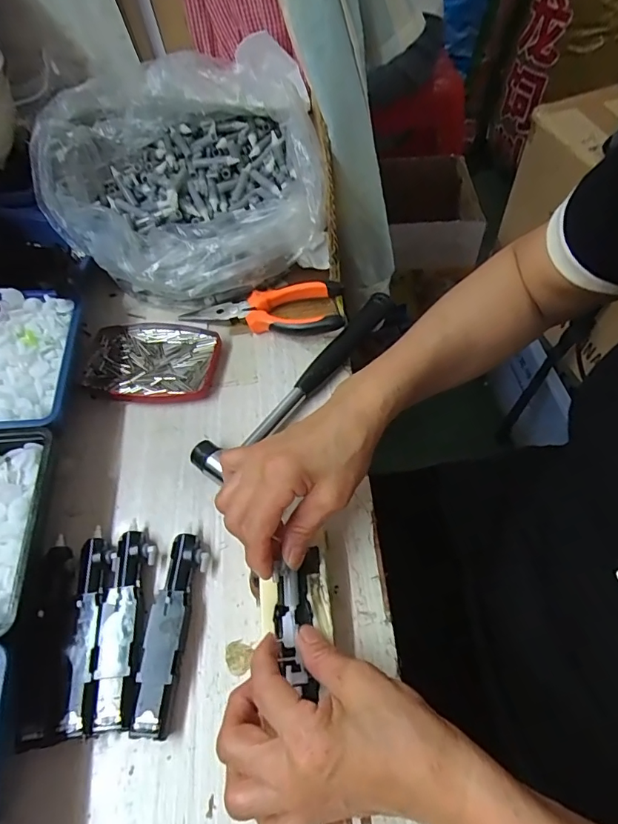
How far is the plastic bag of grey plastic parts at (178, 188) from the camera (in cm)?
46.6
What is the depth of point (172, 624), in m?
0.300
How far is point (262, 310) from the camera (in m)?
0.430
